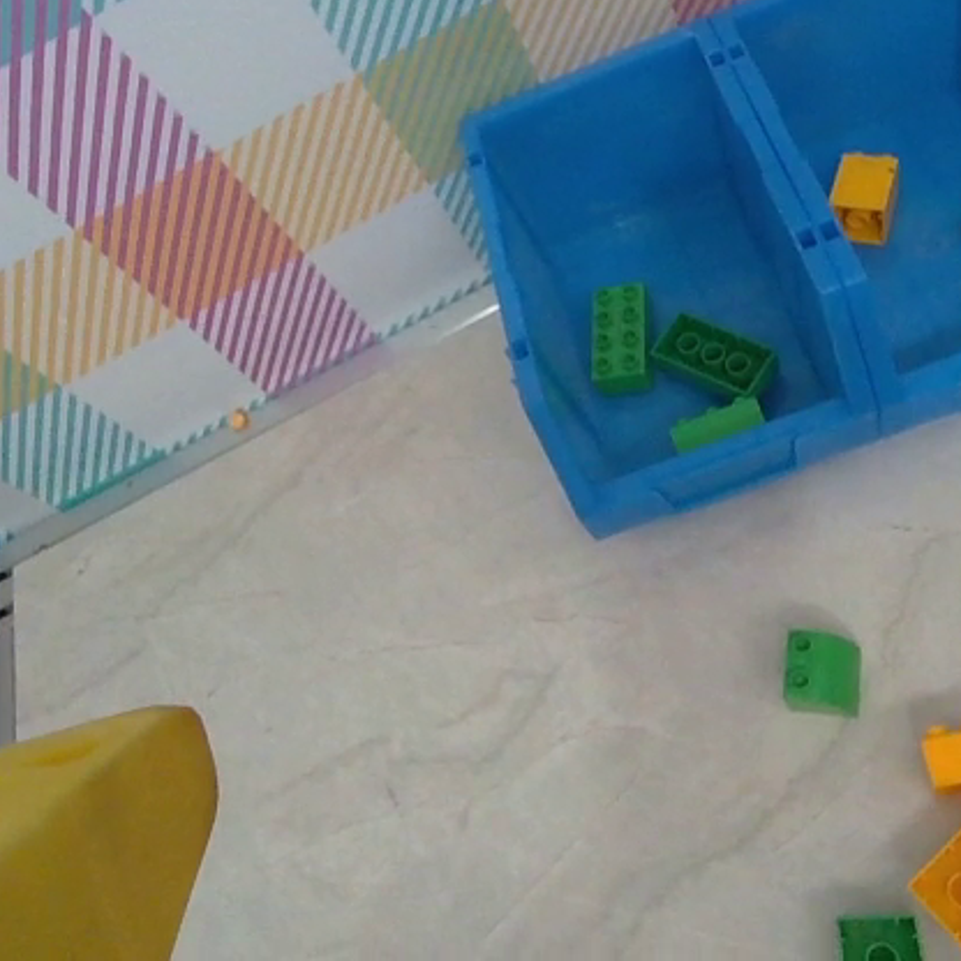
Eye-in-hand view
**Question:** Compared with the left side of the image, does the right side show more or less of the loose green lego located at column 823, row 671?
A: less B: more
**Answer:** B

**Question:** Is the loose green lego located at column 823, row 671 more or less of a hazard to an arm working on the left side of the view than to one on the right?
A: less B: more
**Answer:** A

